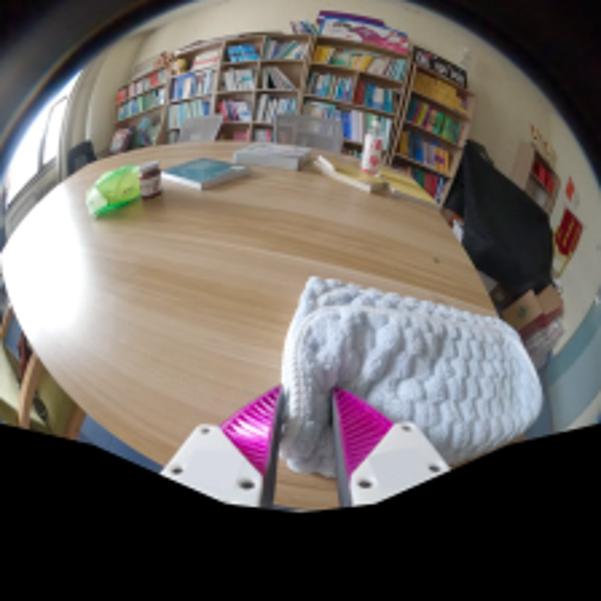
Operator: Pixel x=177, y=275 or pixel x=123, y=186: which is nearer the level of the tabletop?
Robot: pixel x=177, y=275
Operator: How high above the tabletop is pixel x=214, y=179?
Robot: around 0.6 in
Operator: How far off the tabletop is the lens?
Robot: around 7.9 in
